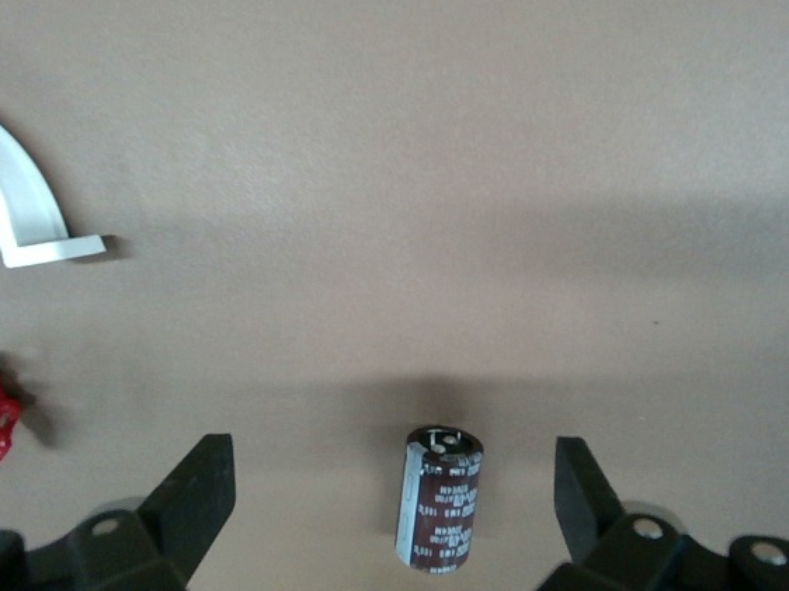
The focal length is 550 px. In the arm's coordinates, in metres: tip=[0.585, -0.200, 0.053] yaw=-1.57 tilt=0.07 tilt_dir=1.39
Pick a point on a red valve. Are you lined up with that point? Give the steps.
Red valve: at (0, 409)
Going straight down, the gripper lands at: (413, 397)
Offset right in the image ≈ -0.174 m
Offset up in the image ≈ -0.002 m
Image right, in the arm's axes = (cos(yaw), sin(yaw)) = (cos(-1.57), sin(-1.57)) = (0.001, -1.000)
Image up, in the arm's axes = (-sin(yaw), cos(yaw)) = (1.000, 0.001)
Move = offset right × image right + offset up × image up = -0.174 × (0.001, -1.000) + (-0.002) × (1.000, 0.001) = (-0.002, 0.174) m
Goal = tip + move = (0.585, -0.200) + (-0.002, 0.174) = (0.583, -0.026) m
Distance to move = √((-0.002)² + 0.174²) = 0.174 m
Lined up (within 0.02 m)? 0.174 ≥ 0.02, so no
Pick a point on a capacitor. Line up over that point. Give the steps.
Capacitor: at (444, 456)
Going straight down, the gripper lands at: (413, 397)
Offset right in the image ≈ 0.013 m
Offset up in the image ≈ -0.015 m
Image right, in the arm's axes = (cos(yaw), sin(yaw)) = (cos(-1.57), sin(-1.57)) = (0.001, -1.000)
Image up, in the arm's axes = (-sin(yaw), cos(yaw)) = (1.000, 0.001)
Move = offset right × image right + offset up × image up = 0.013 × (0.001, -1.000) + (-0.015) × (1.000, 0.001) = (-0.015, -0.013) m
Goal = tip + move = (0.585, -0.200) + (-0.015, -0.013) = (0.570, -0.213) m
Distance to move = √((-0.015)² + (-0.013)²) = 0.01985 m
Lined up before moving (within 0.02 m)? 0.01985 < 0.02, so yes
